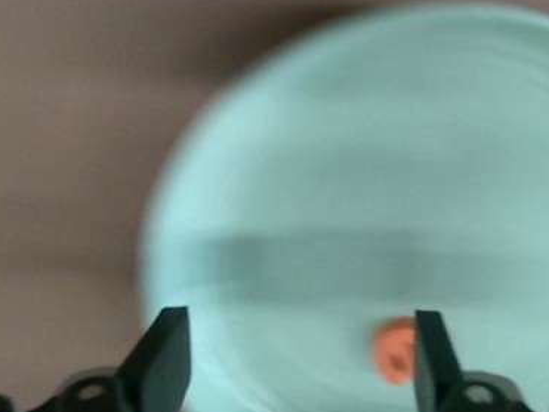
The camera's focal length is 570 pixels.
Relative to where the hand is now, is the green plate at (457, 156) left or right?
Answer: Hmm, right.
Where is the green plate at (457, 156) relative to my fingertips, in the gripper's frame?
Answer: It's 52 mm right, 45 mm up and 44 mm forward in the gripper's frame.
